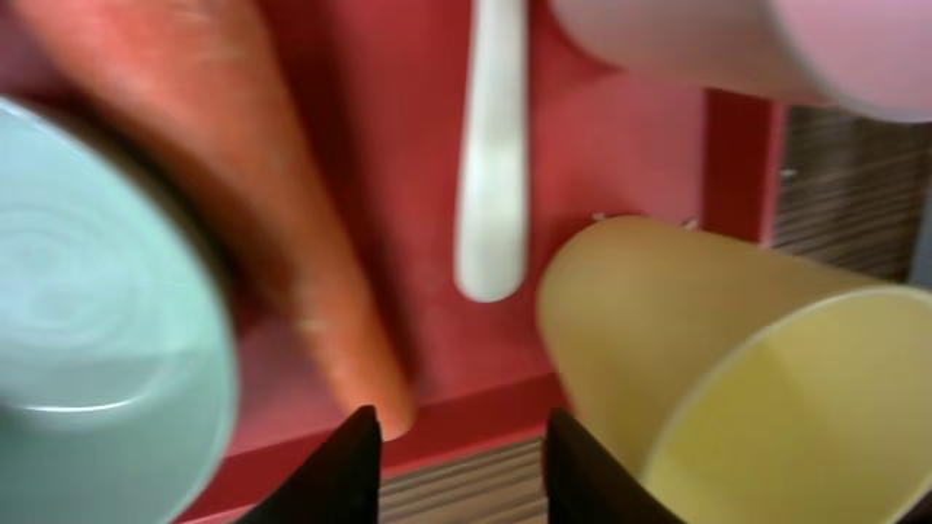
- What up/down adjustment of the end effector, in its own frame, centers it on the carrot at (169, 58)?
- up 6.8 centimetres
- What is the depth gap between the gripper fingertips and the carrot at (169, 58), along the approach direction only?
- 2.3 centimetres
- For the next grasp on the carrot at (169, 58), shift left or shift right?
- left
